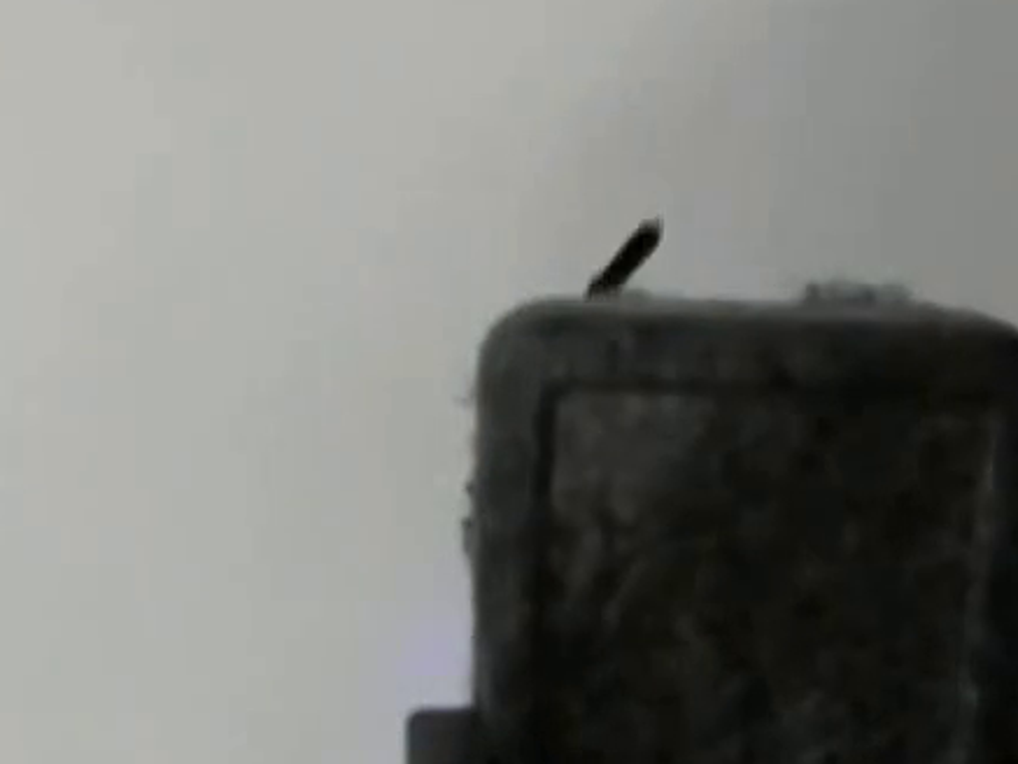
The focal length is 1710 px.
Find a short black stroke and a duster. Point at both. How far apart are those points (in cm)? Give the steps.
Short black stroke: at (627, 257), depth ≈ 32.0 cm
Duster: at (769, 550), depth ≈ 14.9 cm
Difference in the image plane ≈ 6.3 cm
Depth difference = 32.0 - 14.9 = 17.1 cm
Straight-line distance = √(difference in the image plane² + depth difference²) = √(6.3² + 17.1²) = 18.2 cm
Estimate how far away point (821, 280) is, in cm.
33.8
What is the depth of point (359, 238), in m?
0.320
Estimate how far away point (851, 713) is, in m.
0.151
